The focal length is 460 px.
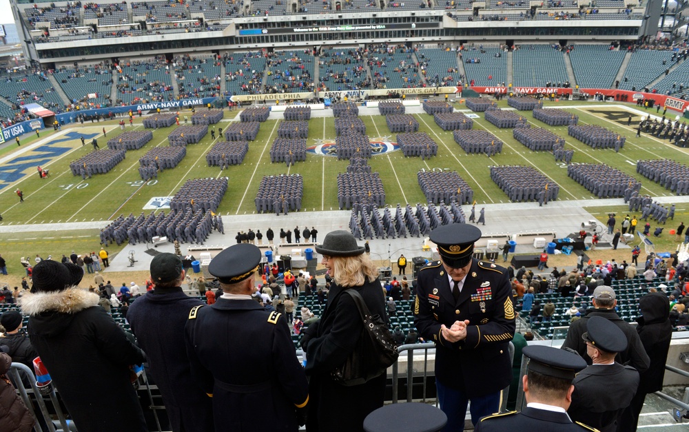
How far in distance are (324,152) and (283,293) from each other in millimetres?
20766

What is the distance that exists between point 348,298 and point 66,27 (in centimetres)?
7995

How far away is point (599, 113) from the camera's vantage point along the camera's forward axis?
4681cm

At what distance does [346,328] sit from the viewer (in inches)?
149

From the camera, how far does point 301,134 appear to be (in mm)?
41281

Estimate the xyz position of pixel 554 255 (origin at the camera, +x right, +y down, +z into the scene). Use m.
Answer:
(9.40, 1.79, 20.64)

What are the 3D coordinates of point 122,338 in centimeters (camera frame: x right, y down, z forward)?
(-211, 117, 441)

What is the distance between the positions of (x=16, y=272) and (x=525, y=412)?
2465 cm

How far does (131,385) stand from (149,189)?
28384mm

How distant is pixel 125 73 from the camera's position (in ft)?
211

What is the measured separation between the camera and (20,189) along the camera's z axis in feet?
104

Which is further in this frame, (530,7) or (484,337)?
(530,7)

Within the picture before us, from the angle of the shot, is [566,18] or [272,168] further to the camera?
[566,18]

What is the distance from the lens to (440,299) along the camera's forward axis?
187 inches

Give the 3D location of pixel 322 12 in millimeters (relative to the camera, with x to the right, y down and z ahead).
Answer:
(-3294, -30848, 70125)

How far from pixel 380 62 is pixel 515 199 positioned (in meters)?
44.9

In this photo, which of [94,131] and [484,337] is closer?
[484,337]

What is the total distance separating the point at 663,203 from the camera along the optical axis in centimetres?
2555

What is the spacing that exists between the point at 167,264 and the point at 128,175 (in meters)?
32.7

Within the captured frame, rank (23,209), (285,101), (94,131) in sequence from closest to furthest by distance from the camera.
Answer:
(23,209), (94,131), (285,101)

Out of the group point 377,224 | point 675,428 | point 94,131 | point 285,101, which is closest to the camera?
point 675,428

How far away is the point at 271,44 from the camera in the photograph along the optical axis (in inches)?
2808

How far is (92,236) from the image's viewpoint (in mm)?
24484
